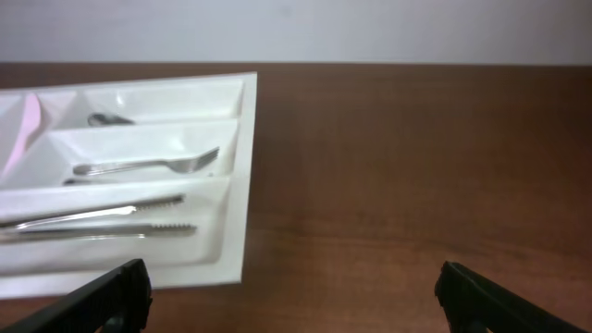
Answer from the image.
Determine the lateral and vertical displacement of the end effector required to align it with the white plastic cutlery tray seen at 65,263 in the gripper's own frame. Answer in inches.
left 8.8 inches and down 5.4 inches
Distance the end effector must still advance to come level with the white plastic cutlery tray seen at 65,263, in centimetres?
approx. 15.1 centimetres
